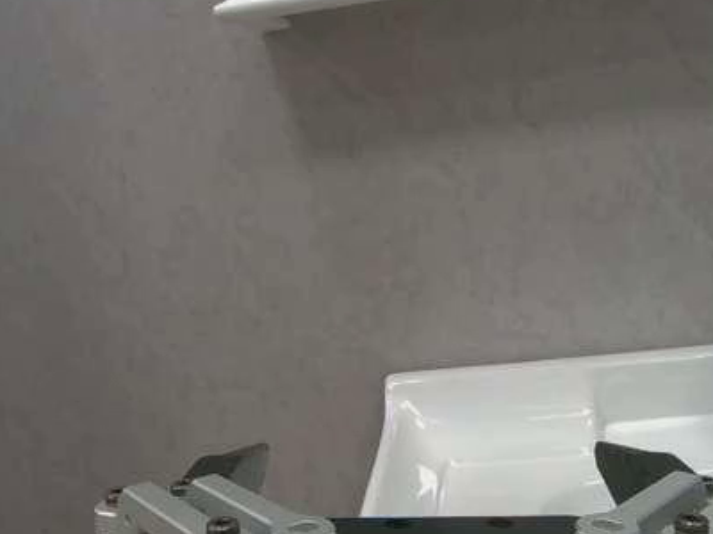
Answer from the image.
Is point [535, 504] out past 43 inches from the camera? Nope.
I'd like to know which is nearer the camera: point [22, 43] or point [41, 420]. Point [22, 43].
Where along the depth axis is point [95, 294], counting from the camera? 31.2 inches.
